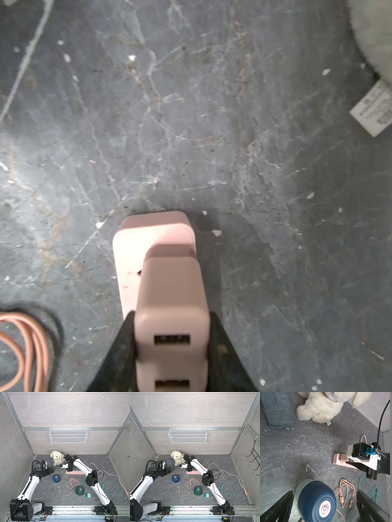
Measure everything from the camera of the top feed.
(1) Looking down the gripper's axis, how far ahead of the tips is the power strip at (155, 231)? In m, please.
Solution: The power strip at (155, 231) is 0.031 m ahead.
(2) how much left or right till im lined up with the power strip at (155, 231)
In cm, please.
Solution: From here, 1.1 cm to the left.
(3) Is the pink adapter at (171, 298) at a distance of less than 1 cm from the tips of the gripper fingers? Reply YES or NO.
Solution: NO.
